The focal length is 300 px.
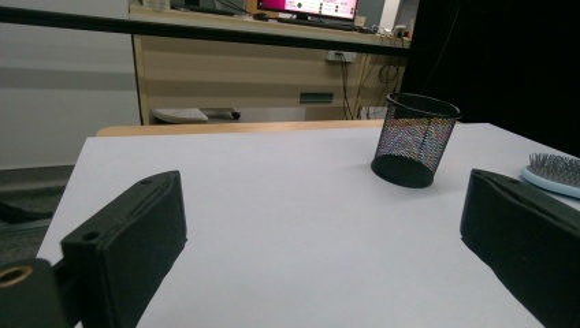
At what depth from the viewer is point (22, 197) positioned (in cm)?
124.7

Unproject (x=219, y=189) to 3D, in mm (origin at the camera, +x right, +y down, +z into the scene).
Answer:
(-76, 27, 318)

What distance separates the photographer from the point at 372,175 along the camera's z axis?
1.276ft

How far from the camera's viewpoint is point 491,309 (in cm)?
21.8

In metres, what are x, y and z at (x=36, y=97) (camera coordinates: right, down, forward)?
(-1.002, -0.261, 1.158)

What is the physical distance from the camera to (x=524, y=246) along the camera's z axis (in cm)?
7.1

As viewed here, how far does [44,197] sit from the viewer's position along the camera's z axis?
49.78 inches

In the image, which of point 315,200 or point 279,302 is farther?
point 315,200

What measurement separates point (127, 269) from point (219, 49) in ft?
4.741

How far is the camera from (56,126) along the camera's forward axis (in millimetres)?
1233

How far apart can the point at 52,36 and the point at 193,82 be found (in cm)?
53.2

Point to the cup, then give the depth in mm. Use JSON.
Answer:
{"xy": [416, 141], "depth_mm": 345}

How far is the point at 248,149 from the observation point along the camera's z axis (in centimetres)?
41.4

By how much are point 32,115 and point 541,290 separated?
157.7 cm

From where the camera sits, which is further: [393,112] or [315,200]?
[393,112]

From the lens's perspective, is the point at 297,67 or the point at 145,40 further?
the point at 297,67

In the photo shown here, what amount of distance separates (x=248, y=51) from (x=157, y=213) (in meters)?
1.464

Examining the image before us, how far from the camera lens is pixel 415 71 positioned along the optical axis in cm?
150.6
